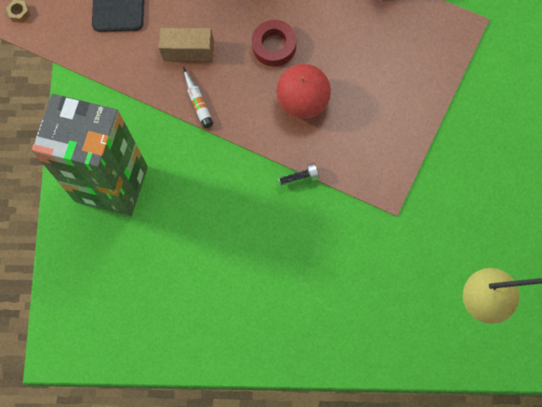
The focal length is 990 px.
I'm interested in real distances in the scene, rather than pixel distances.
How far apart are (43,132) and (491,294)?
1.647 ft

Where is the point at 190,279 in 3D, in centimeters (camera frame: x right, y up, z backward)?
(-9.9, -9.3, -122.2)

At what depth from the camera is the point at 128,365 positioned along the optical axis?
1196mm

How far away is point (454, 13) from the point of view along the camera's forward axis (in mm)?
1303

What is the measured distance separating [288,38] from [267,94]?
77mm

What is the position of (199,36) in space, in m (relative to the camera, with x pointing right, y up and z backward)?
(-0.091, 0.213, -1.270)

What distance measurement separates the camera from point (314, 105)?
4.017 feet

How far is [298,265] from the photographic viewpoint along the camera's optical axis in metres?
1.221

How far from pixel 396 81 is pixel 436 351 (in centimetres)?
34.9

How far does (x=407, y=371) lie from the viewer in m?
1.177

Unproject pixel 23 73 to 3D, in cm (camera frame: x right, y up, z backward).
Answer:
(-57.7, 30.4, -232.4)

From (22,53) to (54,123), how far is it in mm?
1334

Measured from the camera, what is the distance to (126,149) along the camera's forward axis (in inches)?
45.27

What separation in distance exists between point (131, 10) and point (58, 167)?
0.303 m

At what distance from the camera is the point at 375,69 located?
1286 millimetres

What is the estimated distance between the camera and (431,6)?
130.8 centimetres

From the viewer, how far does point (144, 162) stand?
1.245 m

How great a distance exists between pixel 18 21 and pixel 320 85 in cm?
42.3
